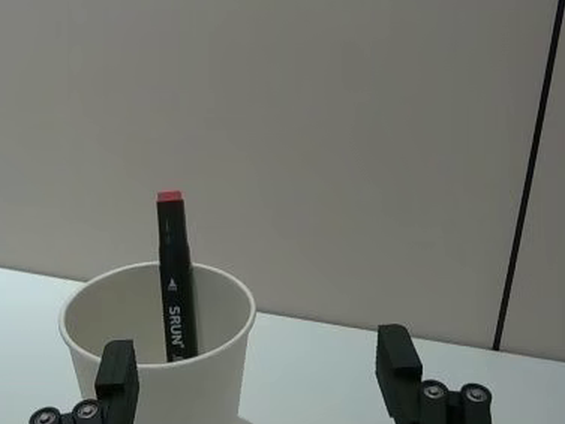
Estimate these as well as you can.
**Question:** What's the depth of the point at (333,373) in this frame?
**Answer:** 400 millimetres

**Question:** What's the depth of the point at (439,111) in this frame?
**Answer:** 373 millimetres

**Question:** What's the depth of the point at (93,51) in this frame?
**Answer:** 410 millimetres

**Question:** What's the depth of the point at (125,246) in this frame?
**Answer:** 471 millimetres

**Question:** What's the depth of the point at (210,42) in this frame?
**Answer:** 389 millimetres

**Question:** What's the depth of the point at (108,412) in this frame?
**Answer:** 142 millimetres

